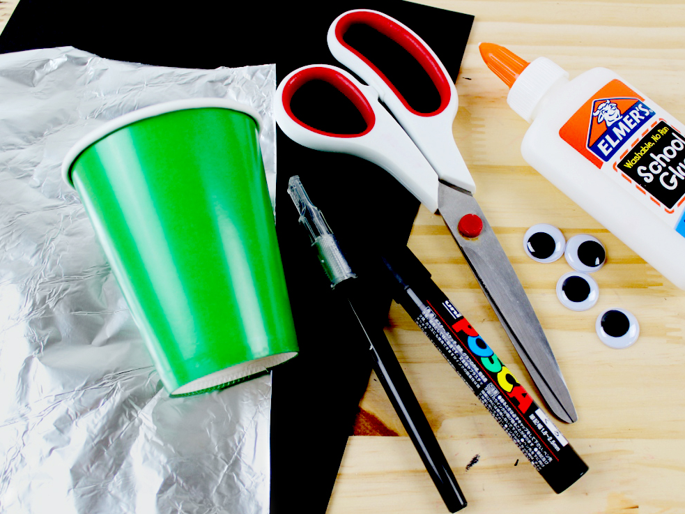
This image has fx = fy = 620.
The longest measurement of the scissors is around 21 centimeters.
The longest measurement of the black marker barrel is around 13 centimeters.
A ruler laid along the green paper cup would read about 11 centimeters.
Side to side, the width of the green paper cup is about 6 centimeters.
